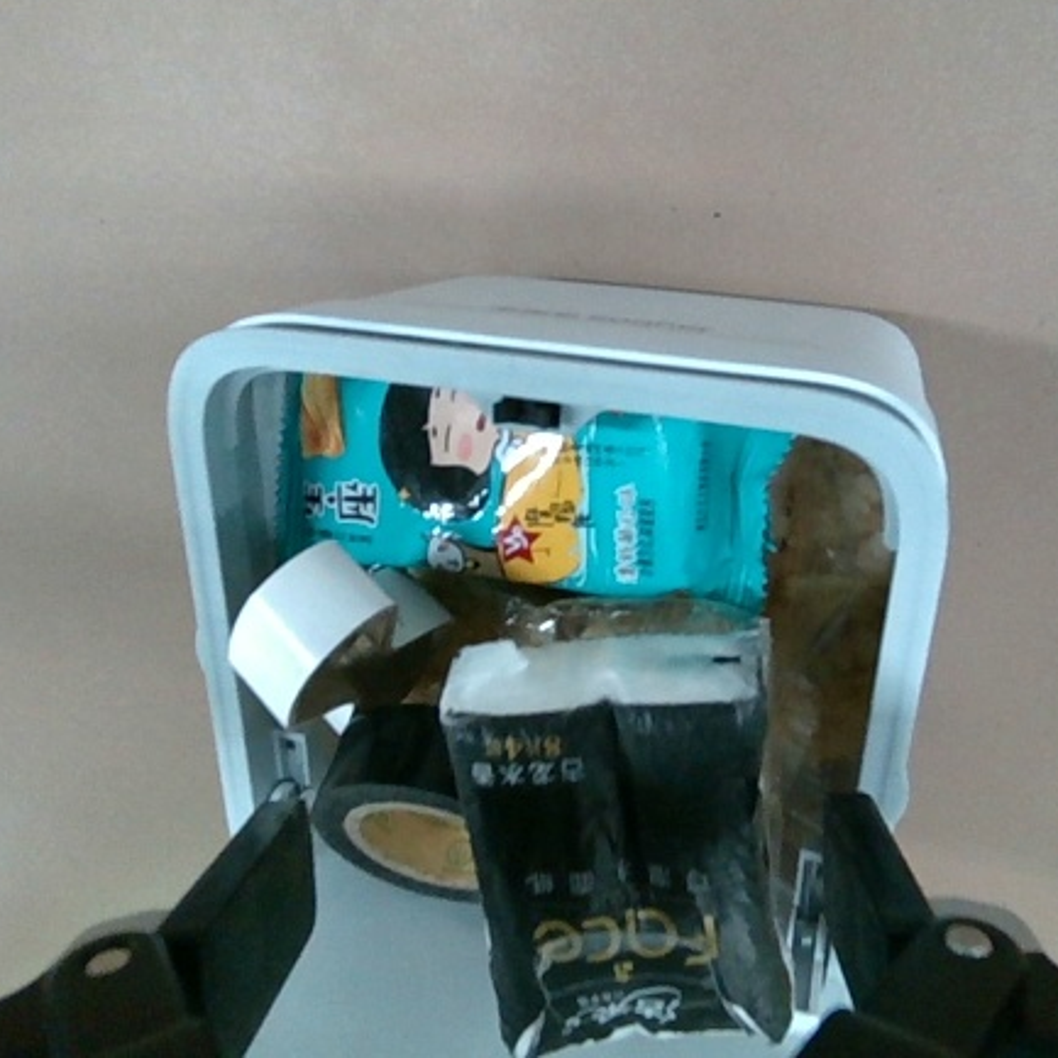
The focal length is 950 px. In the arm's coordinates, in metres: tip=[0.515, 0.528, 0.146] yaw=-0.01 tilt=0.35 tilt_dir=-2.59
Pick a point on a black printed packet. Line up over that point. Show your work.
Black printed packet: at (614, 839)
Spot straight below the gripper: (568, 819)
Offset right in the image ≈ 0.010 m
Offset up in the image ≈ 0.003 m
Image right, in the arm's axes = (cos(yaw), sin(yaw)) = (cos(-0.01), sin(-0.01)) = (1.000, -0.010)
Image up, in the arm's axes = (-sin(yaw), cos(yaw)) = (0.010, 1.000)
Move = offset right × image right + offset up × image up = 0.010 × (1.000, -0.010) + 0.003 × (0.010, 1.000) = (0.010, 0.003) m
New position = tip + move = (0.515, 0.528) + (0.010, 0.003) = (0.525, 0.531) m
Length of the move = √(0.010² + 0.003²) = 0.010 m
Already lined up (within 0.02 m)? 0.010 < 0.02, so yes
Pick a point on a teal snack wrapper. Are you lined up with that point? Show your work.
Teal snack wrapper: at (541, 497)
Spot straight below the gripper: (568, 819)
Offset right in the image ≈ -0.019 m
Offset up in the image ≈ 0.045 m
Image right, in the arm's axes = (cos(yaw), sin(yaw)) = (cos(-0.01), sin(-0.01)) = (1.000, -0.010)
Image up, in the arm's axes = (-sin(yaw), cos(yaw)) = (0.010, 1.000)
Move = offset right × image right + offset up × image up = -0.019 × (1.000, -0.010) + 0.045 × (0.010, 1.000) = (-0.019, 0.045) m
New position = tip + move = (0.515, 0.528) + (-0.019, 0.045) = (0.496, 0.573) m
Length of the move = √((-0.019)² + 0.045²) = 0.049 m
Lined up (within 0.02 m)? 0.049 ≥ 0.02, so no
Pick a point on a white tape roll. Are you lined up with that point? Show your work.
White tape roll: at (311, 634)
Spot straight below the gripper: (568, 819)
Offset right in the image ≈ -0.056 m
Offset up in the image ≈ 0.023 m
Image right, in the arm's axes = (cos(yaw), sin(yaw)) = (cos(-0.01), sin(-0.01)) = (1.000, -0.010)
Image up, in the arm's axes = (-sin(yaw), cos(yaw)) = (0.010, 1.000)
Move = offset right × image right + offset up × image up = -0.056 × (1.000, -0.010) + 0.023 × (0.010, 1.000) = (-0.056, 0.024) m
New position = tip + move = (0.515, 0.528) + (-0.056, 0.024) = (0.459, 0.552) m
Length of the move = √((-0.056)² + 0.024²) = 0.061 m
Lined up (within 0.02 m)? 0.061 ≥ 0.02, so no
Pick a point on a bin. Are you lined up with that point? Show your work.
Bin: at (575, 338)
Spot straight below the gripper: (568, 819)
Offset right in the image ≈ -0.009 m
Offset up in the image ≈ 0.078 m
Image right, in the arm's axes = (cos(yaw), sin(yaw)) = (cos(-0.01), sin(-0.01)) = (1.000, -0.010)
Image up, in the arm's axes = (-sin(yaw), cos(yaw)) = (0.010, 1.000)
Move = offset right × image right + offset up × image up = -0.009 × (1.000, -0.010) + 0.078 × (0.010, 1.000) = (-0.008, 0.078) m
New position = tip + move = (0.515, 0.528) + (-0.008, 0.078) = (0.507, 0.606) m
Length of the move = √((-0.008)² + 0.078²) = 0.078 m
Lined up (within 0.02 m)? 0.078 ≥ 0.02, so no
